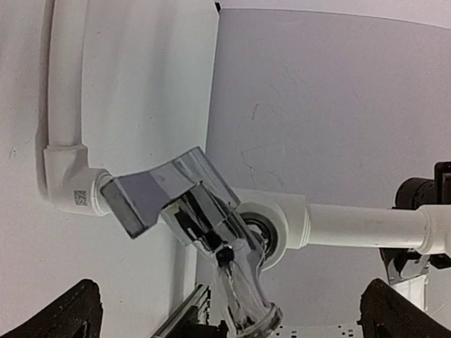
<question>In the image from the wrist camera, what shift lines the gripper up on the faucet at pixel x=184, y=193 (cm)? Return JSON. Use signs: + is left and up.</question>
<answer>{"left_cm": 1.7, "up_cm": 2.8}</answer>
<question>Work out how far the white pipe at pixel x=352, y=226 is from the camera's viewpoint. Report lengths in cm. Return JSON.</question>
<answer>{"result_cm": 17.0}</answer>
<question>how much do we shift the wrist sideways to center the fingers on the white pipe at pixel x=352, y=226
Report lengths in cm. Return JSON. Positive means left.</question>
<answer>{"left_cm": -7.1}</answer>
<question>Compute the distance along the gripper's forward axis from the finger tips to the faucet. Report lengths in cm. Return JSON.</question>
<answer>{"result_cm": 2.2}</answer>
